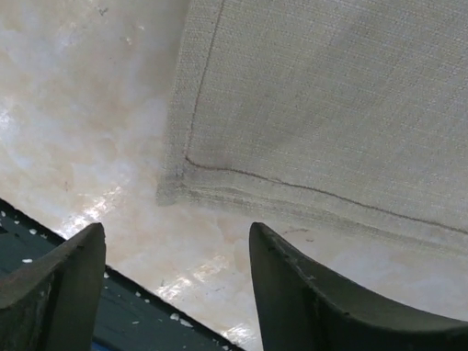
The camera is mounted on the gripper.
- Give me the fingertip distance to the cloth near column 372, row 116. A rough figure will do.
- Approximately 0.09m.
